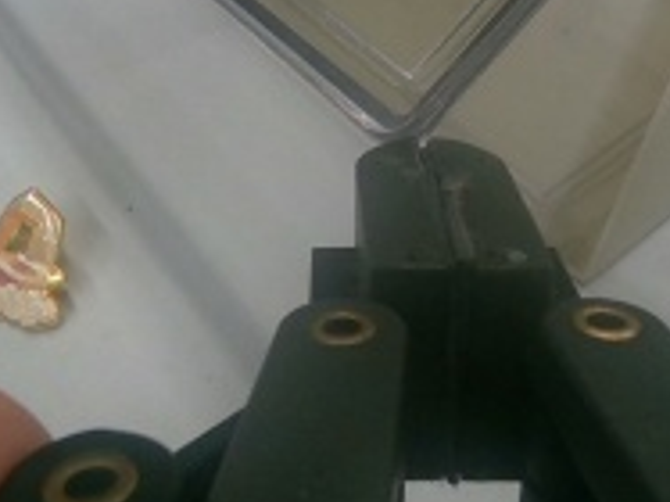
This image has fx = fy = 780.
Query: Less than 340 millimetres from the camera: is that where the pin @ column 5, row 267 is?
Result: Yes.
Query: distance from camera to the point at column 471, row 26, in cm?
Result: 10 centimetres.
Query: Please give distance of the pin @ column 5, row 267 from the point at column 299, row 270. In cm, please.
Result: 7 centimetres.
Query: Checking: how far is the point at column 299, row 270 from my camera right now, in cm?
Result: 18 centimetres.
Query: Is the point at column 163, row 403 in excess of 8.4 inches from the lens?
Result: No.
